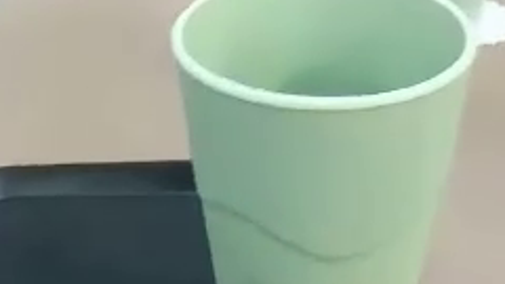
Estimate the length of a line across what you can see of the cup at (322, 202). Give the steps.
Actual span ≈ 7.1 cm
Endpoints: (207, 223), (444, 181)
Apparent span = sqrt((444 - 207)^2 + (223 - 181)^2) = 241 px
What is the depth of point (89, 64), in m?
0.538
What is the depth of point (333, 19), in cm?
24.7
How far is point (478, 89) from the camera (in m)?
0.494
